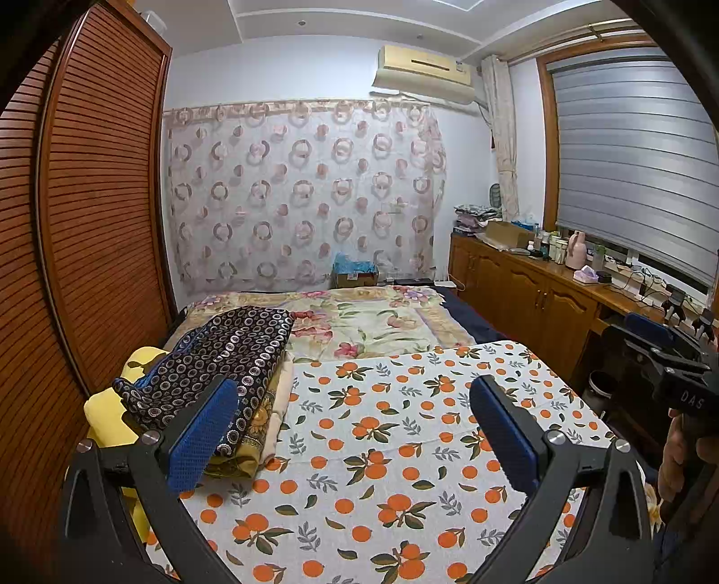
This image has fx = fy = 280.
the surface at (404,427) depth (cm)	36
distance between the surface at (218,254) and the surface at (179,249) (cm)	35
distance from the surface at (410,344) to the surface at (220,267) (cm)	169
estimated depth of the surface at (179,249) (cm)	194
camera range to the surface at (410,344) (cm)	108
